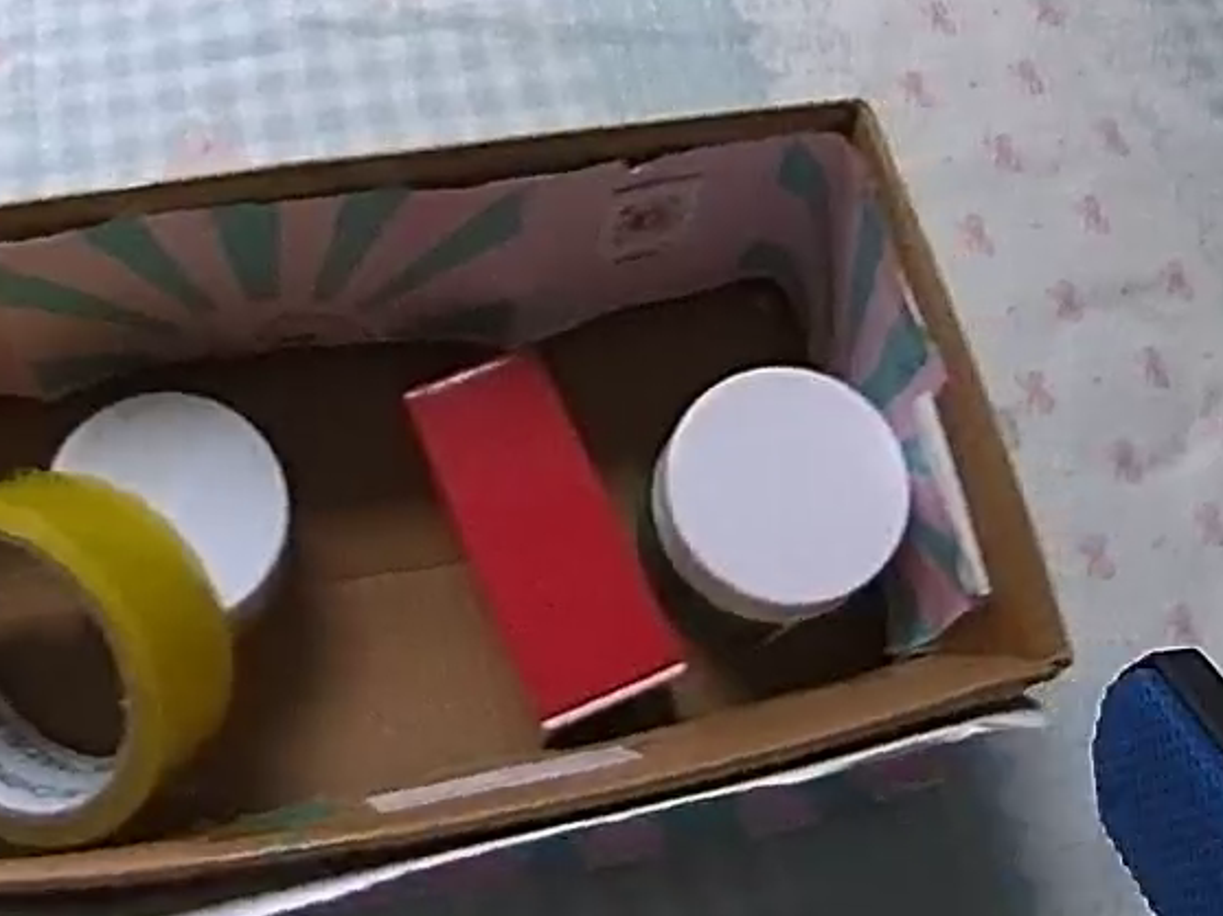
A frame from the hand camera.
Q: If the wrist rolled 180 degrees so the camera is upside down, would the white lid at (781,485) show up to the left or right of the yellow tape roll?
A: left
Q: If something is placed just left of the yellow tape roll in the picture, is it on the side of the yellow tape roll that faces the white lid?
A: no
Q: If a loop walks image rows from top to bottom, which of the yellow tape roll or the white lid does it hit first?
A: the white lid
